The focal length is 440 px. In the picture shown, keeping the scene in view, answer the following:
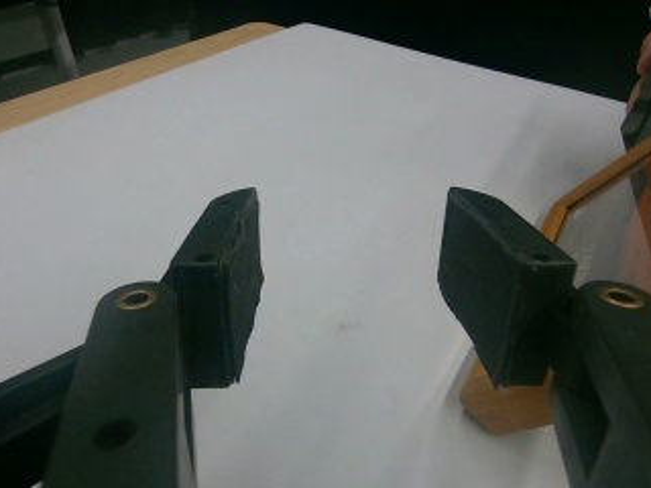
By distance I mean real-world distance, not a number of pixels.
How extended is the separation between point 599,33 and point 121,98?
66.3 cm

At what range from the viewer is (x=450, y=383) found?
195 millimetres

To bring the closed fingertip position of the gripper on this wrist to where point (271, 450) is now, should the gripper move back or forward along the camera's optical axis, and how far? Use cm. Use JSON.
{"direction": "forward", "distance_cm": 6.0}

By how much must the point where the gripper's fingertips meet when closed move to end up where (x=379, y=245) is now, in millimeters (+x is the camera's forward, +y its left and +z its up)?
(154, -28, -5)

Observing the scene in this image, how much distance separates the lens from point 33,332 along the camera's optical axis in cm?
19.9

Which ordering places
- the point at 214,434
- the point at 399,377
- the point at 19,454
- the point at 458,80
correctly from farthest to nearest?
the point at 458,80
the point at 399,377
the point at 214,434
the point at 19,454

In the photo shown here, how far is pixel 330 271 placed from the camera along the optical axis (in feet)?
0.796

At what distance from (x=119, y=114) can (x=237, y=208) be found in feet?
1.059

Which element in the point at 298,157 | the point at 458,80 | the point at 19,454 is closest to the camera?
the point at 19,454

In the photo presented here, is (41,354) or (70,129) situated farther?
(70,129)

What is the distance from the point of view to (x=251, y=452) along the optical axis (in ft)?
0.546

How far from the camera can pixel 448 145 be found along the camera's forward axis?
1.188 feet

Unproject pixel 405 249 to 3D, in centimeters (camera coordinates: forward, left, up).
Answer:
(26.1, -4.7, -0.3)

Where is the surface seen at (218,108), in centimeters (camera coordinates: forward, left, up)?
(38.3, 9.3, 11.8)

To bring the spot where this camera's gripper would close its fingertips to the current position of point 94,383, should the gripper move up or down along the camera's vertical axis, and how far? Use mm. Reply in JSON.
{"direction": "down", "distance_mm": 22}

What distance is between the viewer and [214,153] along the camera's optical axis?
1.072 ft

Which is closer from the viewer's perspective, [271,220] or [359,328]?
[359,328]

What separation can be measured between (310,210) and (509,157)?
18.0cm

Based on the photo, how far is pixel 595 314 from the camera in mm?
70

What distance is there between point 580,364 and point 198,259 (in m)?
0.067

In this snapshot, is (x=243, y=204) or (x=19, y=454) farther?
(x=243, y=204)

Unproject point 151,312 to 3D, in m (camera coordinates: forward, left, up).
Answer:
(0.070, 0.028, -0.011)

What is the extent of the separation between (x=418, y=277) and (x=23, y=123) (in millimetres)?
346

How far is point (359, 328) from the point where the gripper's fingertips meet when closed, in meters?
0.117

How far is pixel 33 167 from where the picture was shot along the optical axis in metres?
0.297

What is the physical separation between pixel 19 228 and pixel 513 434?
0.907 ft

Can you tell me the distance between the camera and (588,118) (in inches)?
16.72
